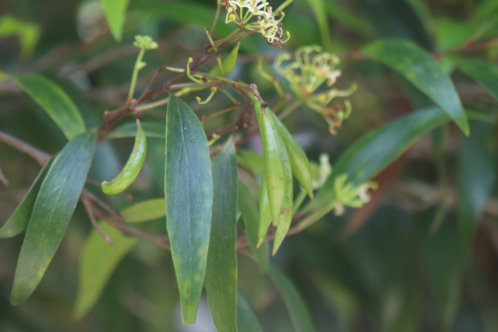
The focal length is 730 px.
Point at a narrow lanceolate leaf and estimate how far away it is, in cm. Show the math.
Pixel: (188, 201)
Edges: (180, 99), (192, 322)
Apparent span = √((192 − 180)² + (322 − 99)²) = 223 px
Physical span ≈ 8.4 cm
Depth = focal length × physical span ÷ apparent span = 730 × 8.4 ÷ 223 = 27.5 cm
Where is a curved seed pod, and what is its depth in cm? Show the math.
Pixel: (271, 159)
Edges: (255, 97), (277, 218)
Apparent span = √((277 − 255)² + (218 − 97)²) = 123 px
Physical span ≈ 4.4 cm
Depth = focal length × physical span ÷ apparent span = 730 × 4.4 ÷ 123 = 26.1 cm
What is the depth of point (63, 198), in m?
0.298
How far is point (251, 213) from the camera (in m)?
0.325
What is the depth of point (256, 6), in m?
0.281
